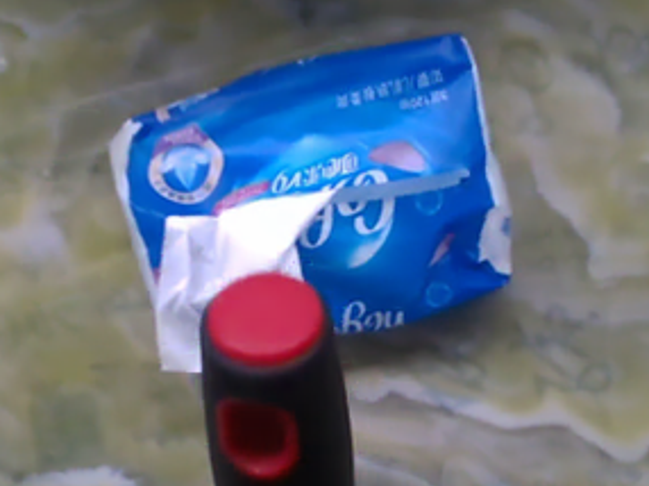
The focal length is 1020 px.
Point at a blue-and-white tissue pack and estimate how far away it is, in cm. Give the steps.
Position in the image: (309, 176)
Opposite edges: (135, 243), (493, 159)
Apparent size = √((493 - 135)² + (243 - 159)²) = 368 px
Actual size ≈ 14.1 cm
Depth = focal length · actual size / apparent size = 1020 · 14.1 / 368 = 39.1 cm
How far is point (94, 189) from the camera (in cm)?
44.3
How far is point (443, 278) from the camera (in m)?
0.397
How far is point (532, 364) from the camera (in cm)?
43.1
